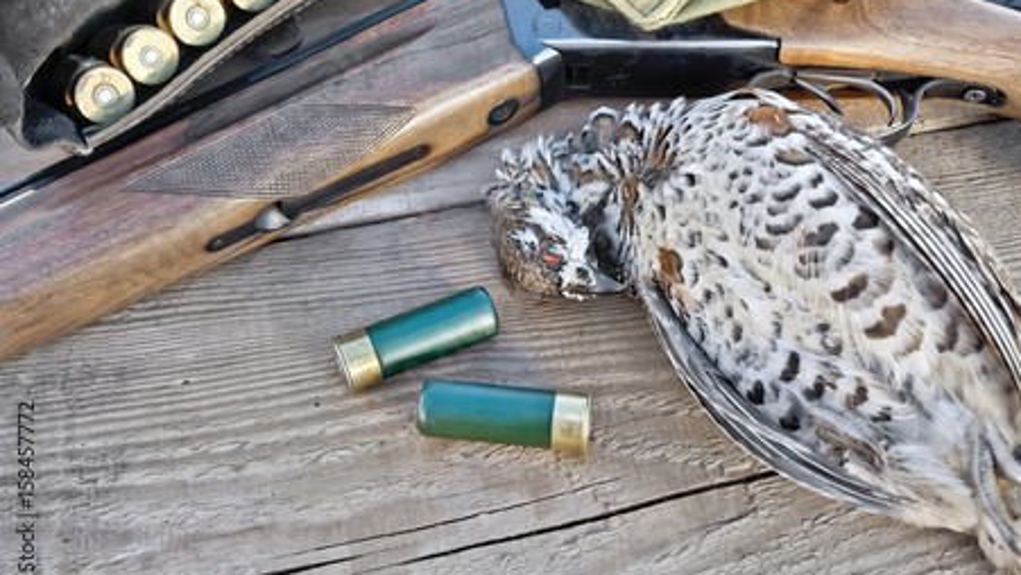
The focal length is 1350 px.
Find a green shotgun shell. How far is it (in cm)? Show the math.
Pixel: (505, 415)
Edges: (417, 408), (587, 424)
Size in pixels = sqrt((587 - 417)**2 + (424 - 408)**2) = 171 px
Actual size ~ 5.8 cm
Depth = focal length * actual size / size in pixels = 1350 * 5.8 / 171 = 45.8 cm
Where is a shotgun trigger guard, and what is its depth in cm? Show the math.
Pixel: (881, 93)
Edges: (748, 82), (1004, 103)
Size in pixels = sqrt((1004 - 748)**2 + (103 - 82)**2) = 257 px
Actual size ~ 10.1 cm
Depth = focal length * actual size / size in pixels = 1350 * 10.1 / 257 = 53.1 cm
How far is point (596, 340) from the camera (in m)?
0.504
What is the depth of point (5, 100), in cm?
44.7
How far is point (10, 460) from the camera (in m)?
0.469
